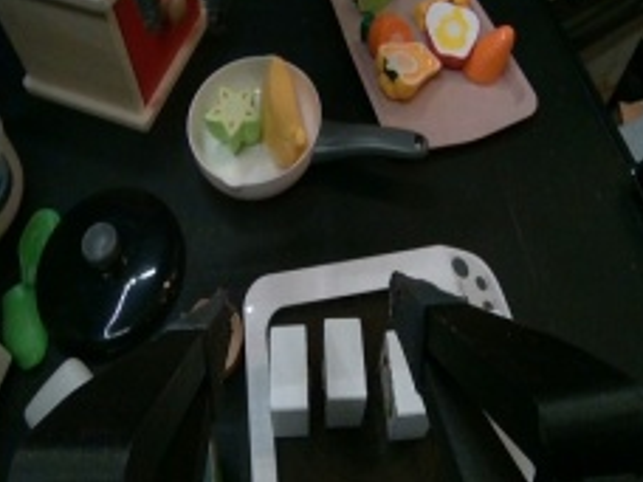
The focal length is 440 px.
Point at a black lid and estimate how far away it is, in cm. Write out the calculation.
Location: (111, 266)
Opposite edges: (38, 272), (181, 272)
Size in the image = 181 - 38 = 143 px
True size ~ 10.7 cm
Depth = focal length * true size / size in the image = 440 * 10.7 / 143 = 32.9 cm
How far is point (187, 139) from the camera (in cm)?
40.7
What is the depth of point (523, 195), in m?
0.36
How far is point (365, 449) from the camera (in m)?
0.25
